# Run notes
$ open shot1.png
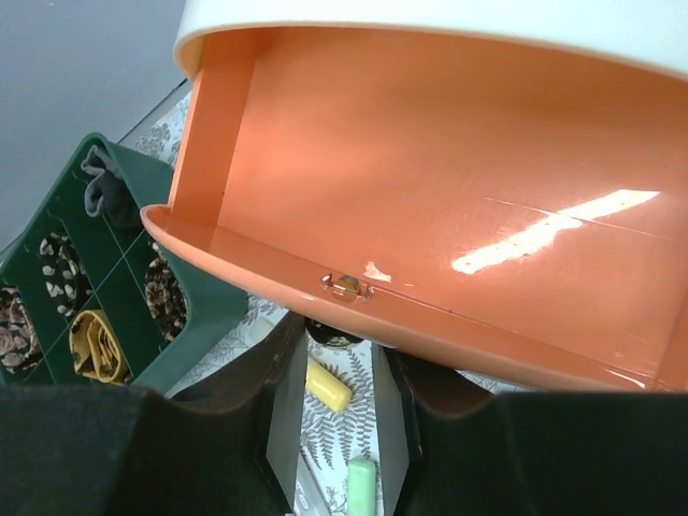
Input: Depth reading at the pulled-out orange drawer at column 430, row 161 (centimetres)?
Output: The camera is 15.6 centimetres from the pulled-out orange drawer at column 430, row 161.
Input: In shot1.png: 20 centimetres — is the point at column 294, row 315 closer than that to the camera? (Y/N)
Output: Y
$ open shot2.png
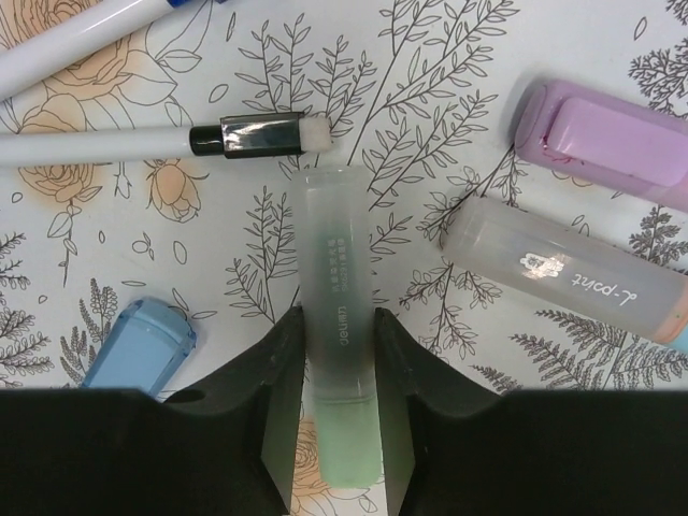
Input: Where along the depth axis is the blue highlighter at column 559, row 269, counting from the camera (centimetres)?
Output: Its depth is about 12.8 centimetres.
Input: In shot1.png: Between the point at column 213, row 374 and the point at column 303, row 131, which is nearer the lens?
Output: The point at column 213, row 374 is closer.
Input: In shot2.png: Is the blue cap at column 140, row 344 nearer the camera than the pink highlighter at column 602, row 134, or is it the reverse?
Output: The pink highlighter, I think.
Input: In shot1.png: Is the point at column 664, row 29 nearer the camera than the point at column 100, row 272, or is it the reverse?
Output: The point at column 664, row 29, it seems.
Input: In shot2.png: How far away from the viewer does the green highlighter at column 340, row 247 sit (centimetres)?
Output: Its depth is about 12.8 centimetres.
